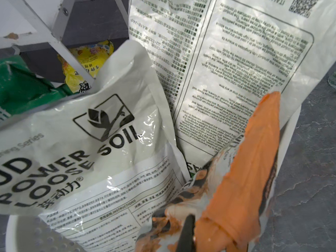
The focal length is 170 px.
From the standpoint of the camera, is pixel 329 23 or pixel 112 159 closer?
pixel 329 23

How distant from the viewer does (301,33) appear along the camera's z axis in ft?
0.322

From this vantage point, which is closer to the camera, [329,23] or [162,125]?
[329,23]

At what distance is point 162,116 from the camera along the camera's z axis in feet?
0.514

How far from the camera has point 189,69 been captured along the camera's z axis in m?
0.152

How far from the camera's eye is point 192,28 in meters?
0.141

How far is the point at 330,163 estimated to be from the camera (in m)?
0.223

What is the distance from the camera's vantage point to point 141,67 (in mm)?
128

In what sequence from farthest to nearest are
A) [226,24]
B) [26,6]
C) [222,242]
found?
[26,6], [226,24], [222,242]

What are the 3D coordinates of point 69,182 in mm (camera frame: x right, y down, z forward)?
(-83, 47, 164)

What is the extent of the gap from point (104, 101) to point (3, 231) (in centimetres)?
31.4

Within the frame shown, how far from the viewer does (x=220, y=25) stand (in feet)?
0.418

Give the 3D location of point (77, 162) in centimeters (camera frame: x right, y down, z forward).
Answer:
(-7.3, 2.8, 15.4)

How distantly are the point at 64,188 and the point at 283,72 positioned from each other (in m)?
0.201

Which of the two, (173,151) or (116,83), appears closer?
(116,83)

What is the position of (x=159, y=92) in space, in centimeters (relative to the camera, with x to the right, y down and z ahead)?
(-0.5, -2.6, 14.6)

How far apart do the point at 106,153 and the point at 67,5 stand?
0.537 feet

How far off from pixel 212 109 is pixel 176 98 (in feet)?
0.120

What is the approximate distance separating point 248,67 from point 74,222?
204 mm

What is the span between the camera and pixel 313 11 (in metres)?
0.090

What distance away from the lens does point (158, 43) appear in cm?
16.1

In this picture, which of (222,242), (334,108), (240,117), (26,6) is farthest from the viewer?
(334,108)

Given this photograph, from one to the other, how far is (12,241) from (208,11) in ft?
0.909
